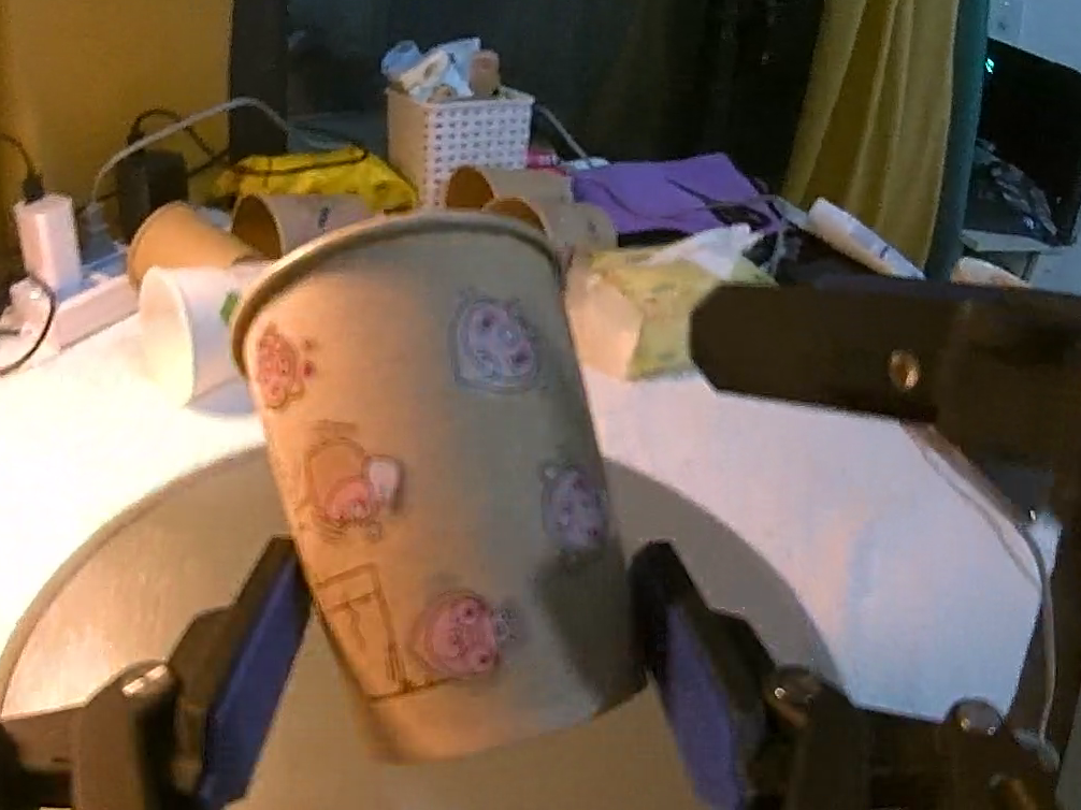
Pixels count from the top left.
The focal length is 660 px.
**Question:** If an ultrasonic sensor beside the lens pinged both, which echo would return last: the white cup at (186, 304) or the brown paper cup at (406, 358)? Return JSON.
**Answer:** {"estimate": "the white cup"}

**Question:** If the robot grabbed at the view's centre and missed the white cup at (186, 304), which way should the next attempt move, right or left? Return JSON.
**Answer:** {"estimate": "left"}

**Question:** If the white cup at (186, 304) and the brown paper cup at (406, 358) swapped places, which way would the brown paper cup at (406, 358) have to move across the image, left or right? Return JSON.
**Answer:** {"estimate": "left"}

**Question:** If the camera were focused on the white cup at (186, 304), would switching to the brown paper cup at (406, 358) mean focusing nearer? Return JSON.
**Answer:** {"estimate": "yes"}

